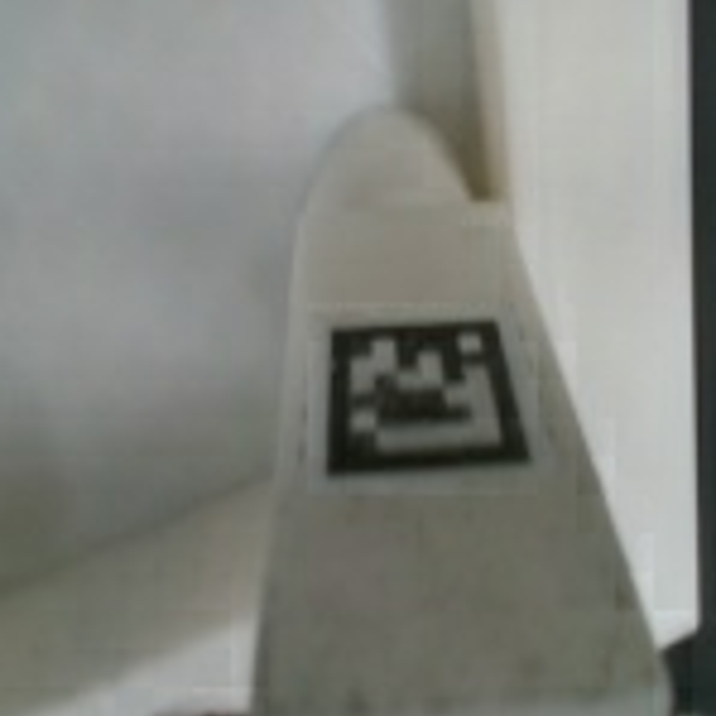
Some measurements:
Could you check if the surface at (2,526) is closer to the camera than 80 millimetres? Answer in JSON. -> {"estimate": false}
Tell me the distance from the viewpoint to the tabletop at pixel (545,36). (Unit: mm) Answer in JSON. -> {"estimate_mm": 110}
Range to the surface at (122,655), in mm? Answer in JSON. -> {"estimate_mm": 137}
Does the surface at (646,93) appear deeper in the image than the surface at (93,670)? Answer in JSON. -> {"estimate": false}
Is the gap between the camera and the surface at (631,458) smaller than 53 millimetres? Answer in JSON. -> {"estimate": false}
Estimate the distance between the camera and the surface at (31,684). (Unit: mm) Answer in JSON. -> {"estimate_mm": 139}
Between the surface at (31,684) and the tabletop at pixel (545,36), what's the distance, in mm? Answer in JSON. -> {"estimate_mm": 109}
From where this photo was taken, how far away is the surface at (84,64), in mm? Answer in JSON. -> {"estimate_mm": 131}
